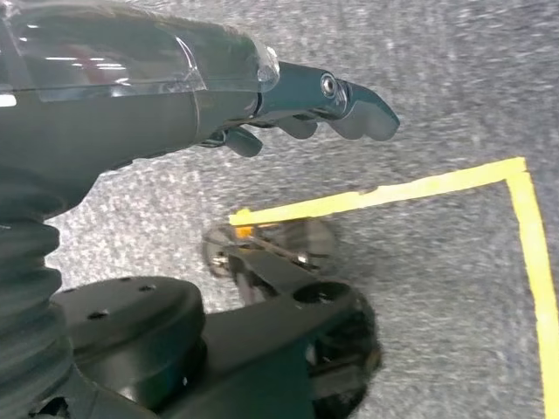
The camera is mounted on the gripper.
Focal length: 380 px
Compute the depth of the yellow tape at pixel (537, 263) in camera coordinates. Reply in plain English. Its depth is about 49.6 centimeters.
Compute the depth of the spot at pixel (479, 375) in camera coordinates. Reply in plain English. Its depth is about 54.0 centimeters.
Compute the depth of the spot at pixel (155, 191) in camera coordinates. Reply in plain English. Its depth is about 62.7 centimeters.
